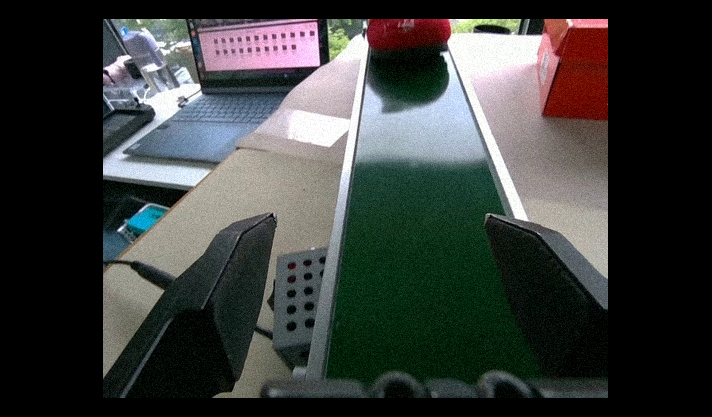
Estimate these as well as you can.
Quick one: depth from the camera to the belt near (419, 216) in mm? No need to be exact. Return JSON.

{"result_mm": 151}

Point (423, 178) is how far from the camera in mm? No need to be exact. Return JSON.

{"result_mm": 170}

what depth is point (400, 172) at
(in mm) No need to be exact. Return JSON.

{"result_mm": 176}

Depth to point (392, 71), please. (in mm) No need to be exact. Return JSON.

{"result_mm": 281}

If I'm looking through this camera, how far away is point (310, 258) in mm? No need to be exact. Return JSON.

{"result_mm": 176}

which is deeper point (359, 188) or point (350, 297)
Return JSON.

{"result": "point (359, 188)"}

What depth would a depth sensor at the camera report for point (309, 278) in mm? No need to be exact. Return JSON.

{"result_mm": 171}

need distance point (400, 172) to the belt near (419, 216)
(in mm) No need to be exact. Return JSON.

{"result_mm": 35}

